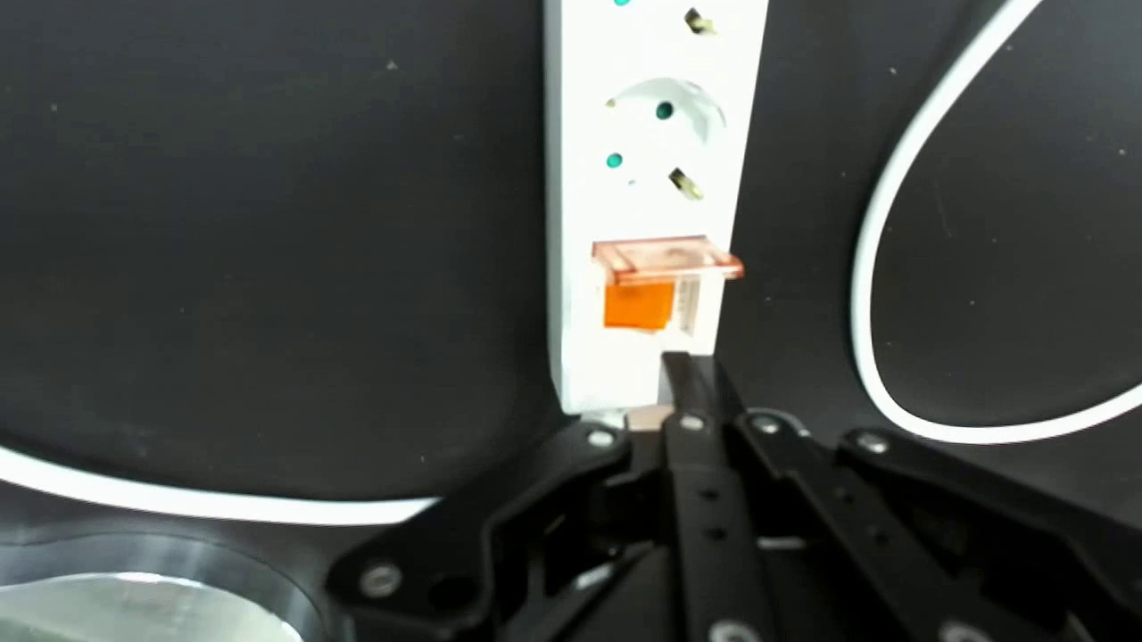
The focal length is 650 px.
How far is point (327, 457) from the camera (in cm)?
25.4
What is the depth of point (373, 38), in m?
0.178
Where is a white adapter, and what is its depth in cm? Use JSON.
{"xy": [675, 154], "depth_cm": 17.7}
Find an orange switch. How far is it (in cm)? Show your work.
Position in the image: (640, 304)
Edges: (605, 306), (672, 306)
Size in pixels = 672 − 605 = 67 px
Actual size ≈ 1.9 cm
Distance from the camera = focal length × actual size ÷ size in pixels = 650 × 1.9 ÷ 67 = 18.4 cm
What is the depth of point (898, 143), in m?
0.218
